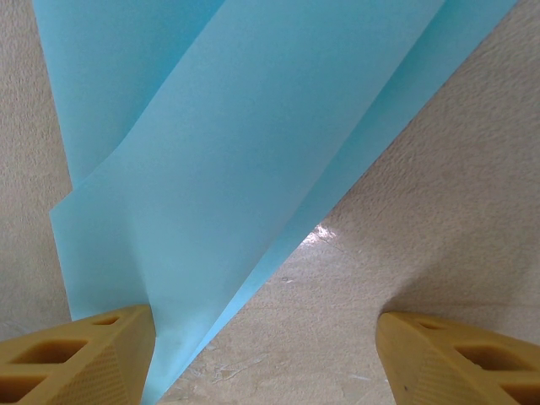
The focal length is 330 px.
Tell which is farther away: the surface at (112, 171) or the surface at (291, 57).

The surface at (112, 171), it's more distant.

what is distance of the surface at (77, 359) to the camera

It's roughly 6.4 cm from the lens.

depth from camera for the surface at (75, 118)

About 7.6 cm.

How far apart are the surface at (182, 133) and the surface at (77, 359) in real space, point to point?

That's roughly 5.0 cm.

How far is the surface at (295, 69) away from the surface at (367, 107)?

Around 1.5 cm, point to point.

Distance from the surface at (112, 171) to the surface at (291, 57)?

About 5.1 cm.

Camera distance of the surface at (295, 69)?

About 6.1 cm.

